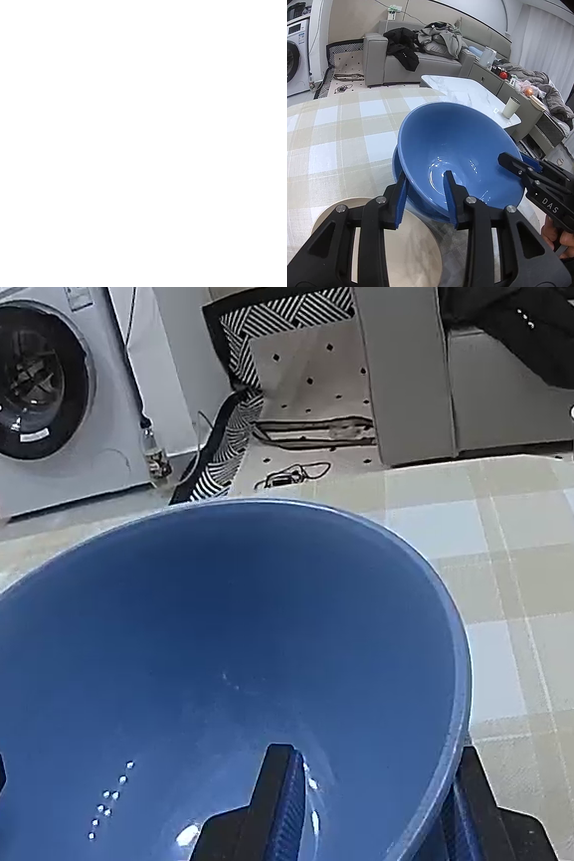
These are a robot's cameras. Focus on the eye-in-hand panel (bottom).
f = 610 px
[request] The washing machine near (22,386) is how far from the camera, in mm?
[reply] Its depth is about 1859mm.
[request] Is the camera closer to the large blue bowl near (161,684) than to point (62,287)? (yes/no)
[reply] yes
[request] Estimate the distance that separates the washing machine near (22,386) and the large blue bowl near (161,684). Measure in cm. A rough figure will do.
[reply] Roughly 196cm.
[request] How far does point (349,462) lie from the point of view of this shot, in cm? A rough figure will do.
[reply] That's 174cm.
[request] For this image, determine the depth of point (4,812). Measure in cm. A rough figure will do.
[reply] 19cm, roughly.
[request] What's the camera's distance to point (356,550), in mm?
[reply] About 182mm.
